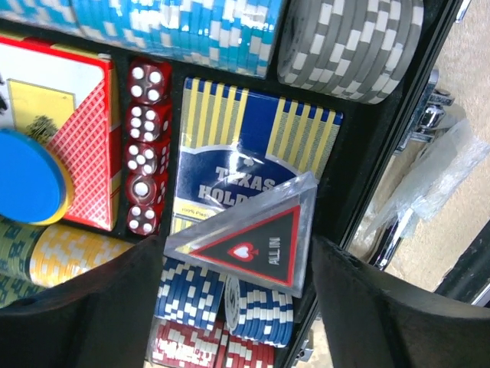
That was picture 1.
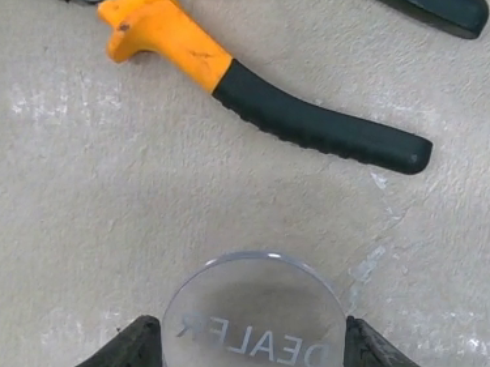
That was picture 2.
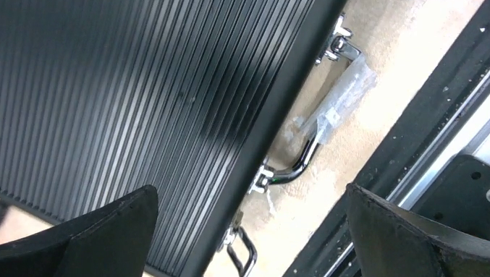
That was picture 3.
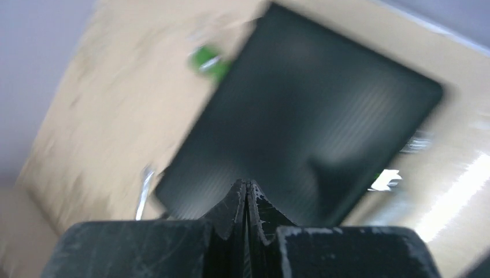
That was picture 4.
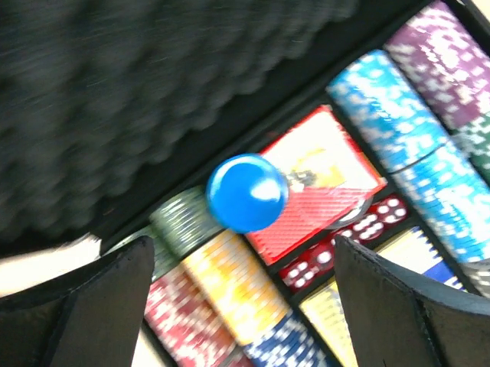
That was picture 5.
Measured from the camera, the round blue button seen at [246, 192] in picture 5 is 21.2 cm away.
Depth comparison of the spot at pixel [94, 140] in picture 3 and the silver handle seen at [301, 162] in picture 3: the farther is the silver handle seen at [301, 162] in picture 3.
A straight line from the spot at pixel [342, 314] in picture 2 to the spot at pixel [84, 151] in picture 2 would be 8.9 cm long.
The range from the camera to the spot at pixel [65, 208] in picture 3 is 22.5 cm.
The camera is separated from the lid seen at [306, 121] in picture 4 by 25.6 cm.
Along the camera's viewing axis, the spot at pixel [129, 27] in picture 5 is 9.9 cm out.
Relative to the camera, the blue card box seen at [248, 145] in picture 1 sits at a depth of 14.4 cm.
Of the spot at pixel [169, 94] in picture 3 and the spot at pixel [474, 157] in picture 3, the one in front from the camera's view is the spot at pixel [169, 94] in picture 3.
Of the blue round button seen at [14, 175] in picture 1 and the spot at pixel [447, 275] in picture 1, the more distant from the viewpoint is the spot at pixel [447, 275] in picture 1.
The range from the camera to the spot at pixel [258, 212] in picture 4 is 9.1 cm.
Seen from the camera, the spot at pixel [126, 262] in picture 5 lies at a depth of 11.2 cm.
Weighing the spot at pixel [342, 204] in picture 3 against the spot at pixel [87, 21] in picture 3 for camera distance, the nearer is the spot at pixel [87, 21] in picture 3.
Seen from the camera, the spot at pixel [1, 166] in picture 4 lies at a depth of 54.9 cm.
